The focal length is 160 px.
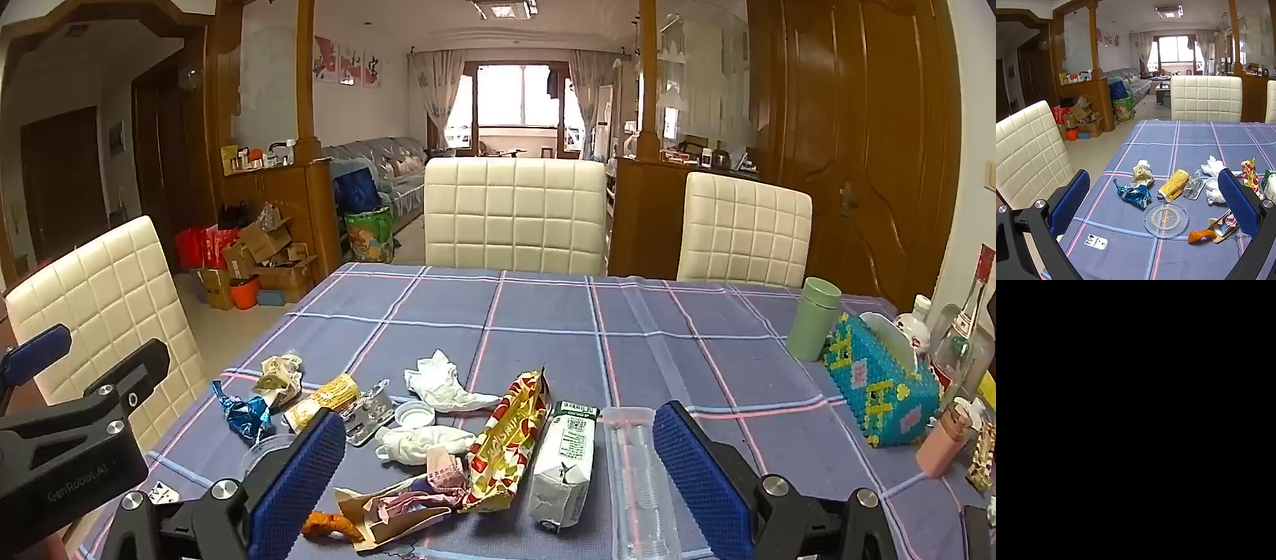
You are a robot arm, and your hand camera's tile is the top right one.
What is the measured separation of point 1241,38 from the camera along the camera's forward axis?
60.02 inches

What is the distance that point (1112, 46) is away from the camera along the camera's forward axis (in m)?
3.98

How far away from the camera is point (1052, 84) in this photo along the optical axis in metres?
2.32

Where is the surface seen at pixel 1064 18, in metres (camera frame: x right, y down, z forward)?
(-1.429, -2.192, 2.006)

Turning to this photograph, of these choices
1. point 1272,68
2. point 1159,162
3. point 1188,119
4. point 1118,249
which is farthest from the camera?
point 1272,68

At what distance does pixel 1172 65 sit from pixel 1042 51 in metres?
4.09

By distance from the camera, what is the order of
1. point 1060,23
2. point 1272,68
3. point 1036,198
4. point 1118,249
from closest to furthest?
point 1118,249 → point 1036,198 → point 1272,68 → point 1060,23

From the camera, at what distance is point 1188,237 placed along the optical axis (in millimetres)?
225

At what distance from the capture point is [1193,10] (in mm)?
2810

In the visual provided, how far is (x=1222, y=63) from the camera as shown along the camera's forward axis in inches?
149.47

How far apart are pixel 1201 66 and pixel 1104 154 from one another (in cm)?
466.5

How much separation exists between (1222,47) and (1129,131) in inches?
156.95

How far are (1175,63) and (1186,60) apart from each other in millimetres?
390

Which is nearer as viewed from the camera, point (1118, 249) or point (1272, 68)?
point (1118, 249)

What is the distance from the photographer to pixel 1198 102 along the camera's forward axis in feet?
2.46

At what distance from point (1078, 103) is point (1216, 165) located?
2.29 m

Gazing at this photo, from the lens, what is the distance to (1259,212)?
0.184ft

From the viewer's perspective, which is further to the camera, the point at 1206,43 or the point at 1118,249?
the point at 1206,43

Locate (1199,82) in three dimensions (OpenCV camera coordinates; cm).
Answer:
(32.1, -29.7, 71.6)

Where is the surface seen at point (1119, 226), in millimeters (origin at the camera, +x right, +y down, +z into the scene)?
(-37, 172, 277)

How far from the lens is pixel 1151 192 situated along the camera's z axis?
35.0 cm

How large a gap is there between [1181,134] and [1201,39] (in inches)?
214.72

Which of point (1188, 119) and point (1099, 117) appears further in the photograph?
point (1099, 117)
